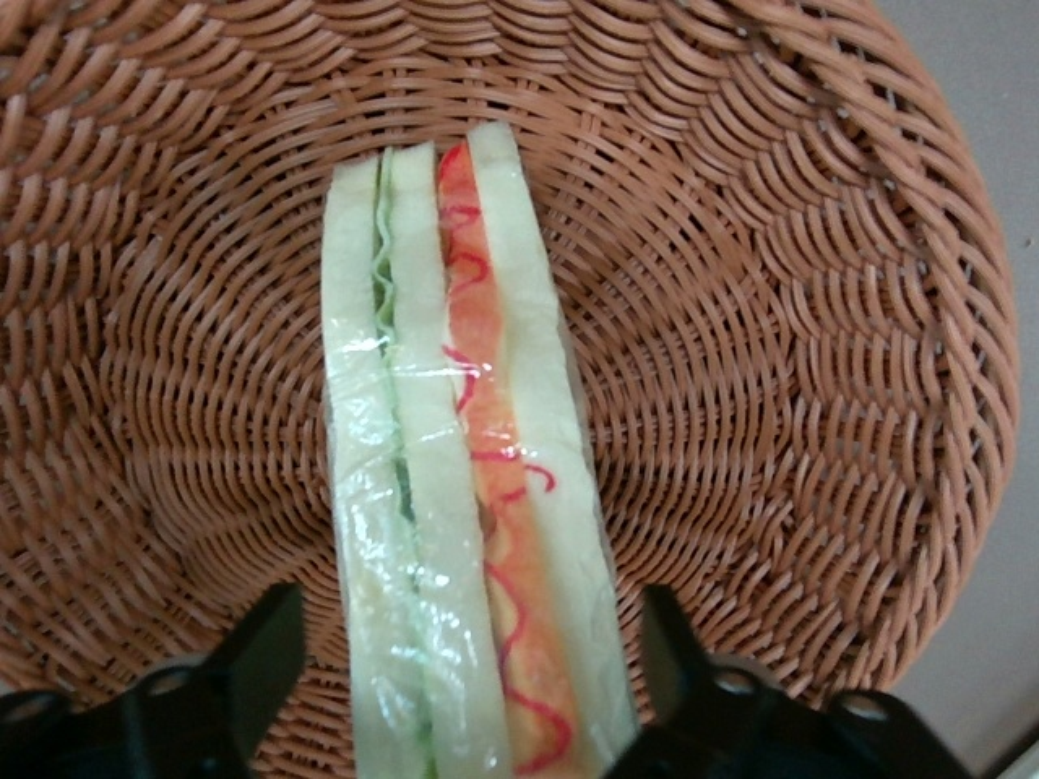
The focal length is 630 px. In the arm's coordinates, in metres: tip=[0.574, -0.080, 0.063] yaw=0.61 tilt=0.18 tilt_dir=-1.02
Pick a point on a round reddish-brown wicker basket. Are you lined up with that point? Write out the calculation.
Round reddish-brown wicker basket: at (781, 327)
Going straight down, the gripper lands at: (488, 502)
Error right in the image ≈ 0.091 m
Error up in the image ≈ 0.060 m
Image right, in the arm's axes = (cos(yaw), sin(yaw)) = (cos(0.61), sin(0.61)) = (0.820, 0.573)
Image up, in the arm's axes = (-sin(yaw), cos(yaw)) = (-0.573, 0.820)
Move = error right × image right + error up × image up = 0.091 × (0.820, 0.573) + 0.060 × (-0.573, 0.820) = (0.040, 0.101) m
Target = tip + move = (0.574, -0.080) + (0.040, 0.101) = (0.614, 0.021) m
Length of the move = √(0.040² + 0.101²) = 0.109 m
Lined up (within 0.02 m)? 0.109 ≥ 0.02, so no
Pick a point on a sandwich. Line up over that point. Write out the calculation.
Sandwich: at (463, 487)
Going straight down, the gripper lands at: (488, 502)
Error right in the image ≈ 0.002 m
Error up in the image ≈ 0.050 m
Image right, in the arm's axes = (cos(yaw), sin(yaw)) = (cos(0.61), sin(0.61)) = (0.820, 0.573)
Image up, in the arm's axes = (-sin(yaw), cos(yaw)) = (-0.573, 0.820)
Move = error right × image right + error up × image up = 0.002 × (0.820, 0.573) + 0.050 × (-0.573, 0.820) = (-0.027, 0.042) m
Target = tip + move = (0.574, -0.080) + (-0.027, 0.042) = (0.547, -0.038) m
Length of the move = √((-0.027)² + 0.042²) = 0.050 m
Lined up before the move (within 0.02 m)? 0.050 ≥ 0.02, so no
